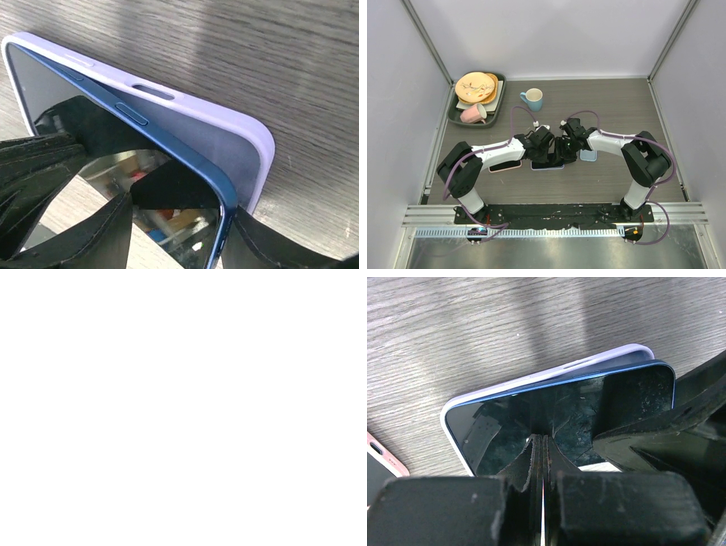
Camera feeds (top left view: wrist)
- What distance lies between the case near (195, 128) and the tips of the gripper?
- About 4.5 cm.
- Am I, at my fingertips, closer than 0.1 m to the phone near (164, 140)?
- Yes
